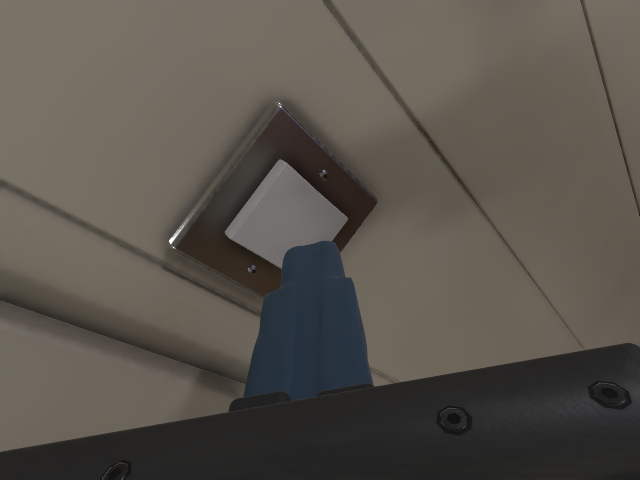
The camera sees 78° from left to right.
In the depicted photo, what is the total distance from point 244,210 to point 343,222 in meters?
0.06

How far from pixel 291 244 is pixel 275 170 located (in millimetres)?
42

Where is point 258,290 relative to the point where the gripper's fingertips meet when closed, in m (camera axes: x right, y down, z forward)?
(-0.031, 0.017, 0.062)

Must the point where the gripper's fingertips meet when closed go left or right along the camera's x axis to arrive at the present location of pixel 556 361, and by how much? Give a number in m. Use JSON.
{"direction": "right", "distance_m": 0.037}

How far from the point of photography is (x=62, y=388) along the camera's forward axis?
17.2cm

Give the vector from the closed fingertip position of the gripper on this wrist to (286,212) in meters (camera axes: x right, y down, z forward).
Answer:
(-0.015, -0.024, 0.044)

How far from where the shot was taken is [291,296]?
116mm

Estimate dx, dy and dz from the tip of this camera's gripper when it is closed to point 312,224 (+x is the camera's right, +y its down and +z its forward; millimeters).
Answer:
(-2, -18, 57)

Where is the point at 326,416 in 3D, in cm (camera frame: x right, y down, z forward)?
(0.1, 2.7, 6.0)

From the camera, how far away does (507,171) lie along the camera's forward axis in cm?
29.8

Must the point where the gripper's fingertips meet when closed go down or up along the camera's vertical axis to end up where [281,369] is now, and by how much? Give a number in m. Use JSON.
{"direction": "down", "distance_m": 0.019}

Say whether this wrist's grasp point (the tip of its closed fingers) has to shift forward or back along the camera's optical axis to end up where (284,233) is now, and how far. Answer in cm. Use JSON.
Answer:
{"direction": "forward", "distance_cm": 5.0}

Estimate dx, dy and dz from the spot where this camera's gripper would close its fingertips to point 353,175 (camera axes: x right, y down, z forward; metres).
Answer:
(0.020, -0.045, 0.066)

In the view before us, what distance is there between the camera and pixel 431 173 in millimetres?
260

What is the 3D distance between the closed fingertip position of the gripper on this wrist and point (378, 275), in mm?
126

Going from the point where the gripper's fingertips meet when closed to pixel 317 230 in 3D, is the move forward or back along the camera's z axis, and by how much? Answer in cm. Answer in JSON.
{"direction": "forward", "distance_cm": 6.0}

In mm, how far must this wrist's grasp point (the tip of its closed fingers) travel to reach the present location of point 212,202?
63

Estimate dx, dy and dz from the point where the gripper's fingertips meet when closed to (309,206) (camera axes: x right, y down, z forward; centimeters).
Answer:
(-0.4, -2.7, 5.2)

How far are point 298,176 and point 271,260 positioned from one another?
0.150ft

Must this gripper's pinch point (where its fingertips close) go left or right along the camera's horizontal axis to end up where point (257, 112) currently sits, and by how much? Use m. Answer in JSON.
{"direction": "left", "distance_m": 0.028}
